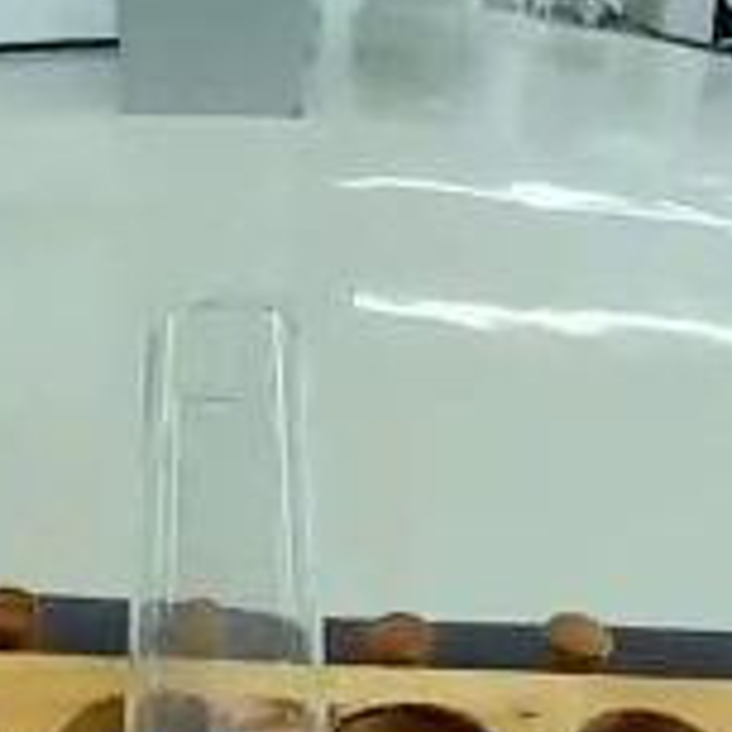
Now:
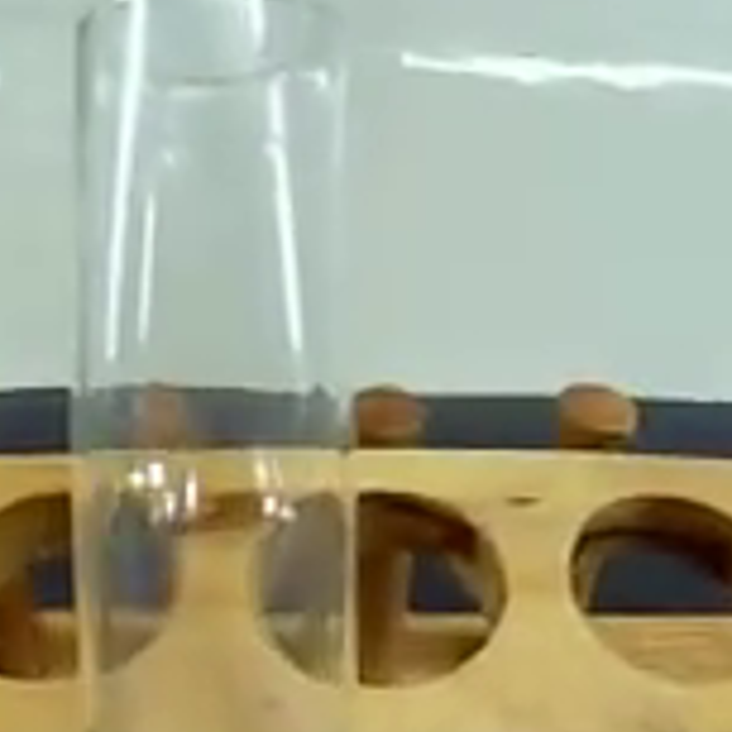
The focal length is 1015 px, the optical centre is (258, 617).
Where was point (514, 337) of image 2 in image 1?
[455, 580]
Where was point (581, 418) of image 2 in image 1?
[567, 644]
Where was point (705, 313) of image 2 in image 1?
[642, 556]
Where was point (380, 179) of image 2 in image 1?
[331, 421]
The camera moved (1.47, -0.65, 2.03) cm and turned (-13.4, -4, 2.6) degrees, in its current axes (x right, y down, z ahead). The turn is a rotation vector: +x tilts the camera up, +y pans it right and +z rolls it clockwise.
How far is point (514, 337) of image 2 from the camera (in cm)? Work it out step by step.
In image 1: (455, 580)
Lens distortion: too large to triangulate
Depth by eye ~ 143.0 cm
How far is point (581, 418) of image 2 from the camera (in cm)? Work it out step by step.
In image 1: (567, 644)
Lens distortion: too large to triangulate
Depth by eye ~ 11.6 cm
